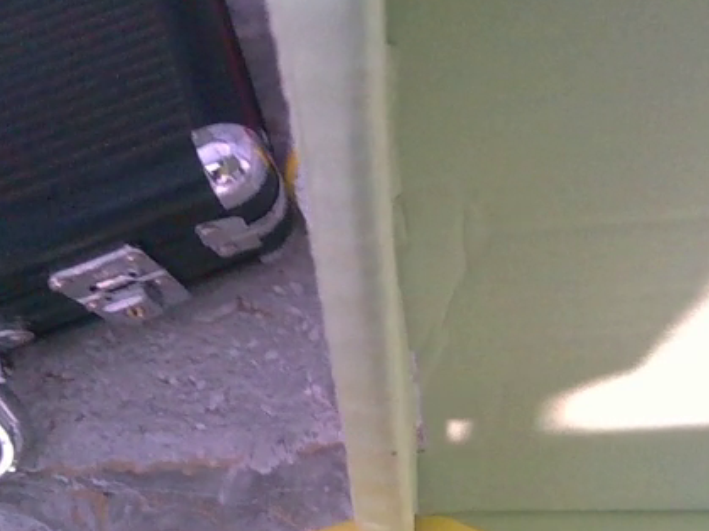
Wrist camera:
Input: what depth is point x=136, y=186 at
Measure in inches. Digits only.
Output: 6.7
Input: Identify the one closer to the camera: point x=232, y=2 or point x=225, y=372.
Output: point x=225, y=372
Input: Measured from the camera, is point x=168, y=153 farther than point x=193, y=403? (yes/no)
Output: no
